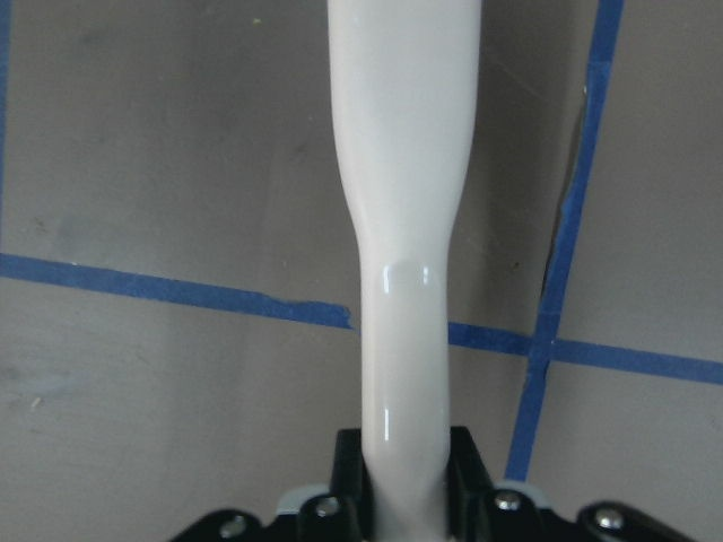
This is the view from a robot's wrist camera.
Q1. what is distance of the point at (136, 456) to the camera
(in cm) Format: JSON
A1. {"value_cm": 23.3}

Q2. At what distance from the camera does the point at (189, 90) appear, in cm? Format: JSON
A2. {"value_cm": 20.8}

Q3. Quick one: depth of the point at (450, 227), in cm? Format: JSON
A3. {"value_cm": 13.8}

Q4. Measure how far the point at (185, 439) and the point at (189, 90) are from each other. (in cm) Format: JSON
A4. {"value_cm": 14.8}

